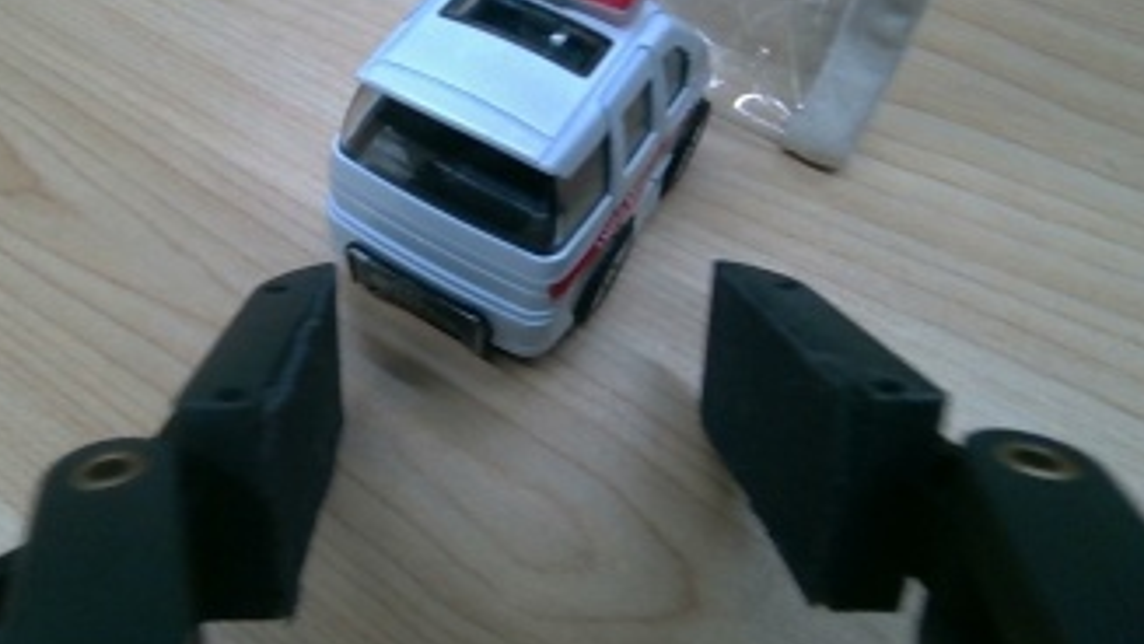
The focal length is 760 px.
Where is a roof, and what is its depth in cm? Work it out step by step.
Position in the image: (516, 145)
Endpoints: (417, 7), (599, 98)
Size in pixels = sqrt((599 - 417)^2 + (98 - 7)^2) = 203 px
True size: about 2.5 cm
Distance = focal length * true size / size in pixels = 760 * 2.5 / 203 = 9.4 cm
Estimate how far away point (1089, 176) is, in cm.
13.2
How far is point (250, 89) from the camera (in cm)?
14.3
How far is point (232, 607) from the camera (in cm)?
6.7
